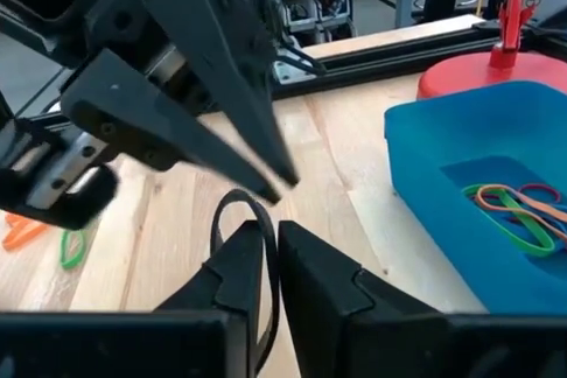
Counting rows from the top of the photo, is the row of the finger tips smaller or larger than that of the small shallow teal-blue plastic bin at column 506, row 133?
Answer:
Larger
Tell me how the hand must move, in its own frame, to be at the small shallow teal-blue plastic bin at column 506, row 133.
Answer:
Right: 22.7 cm, down: 2.9 cm and forward: 21.9 cm
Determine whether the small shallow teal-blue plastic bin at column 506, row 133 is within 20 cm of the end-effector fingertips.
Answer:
No
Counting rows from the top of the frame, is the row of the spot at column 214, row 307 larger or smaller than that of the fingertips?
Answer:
Larger
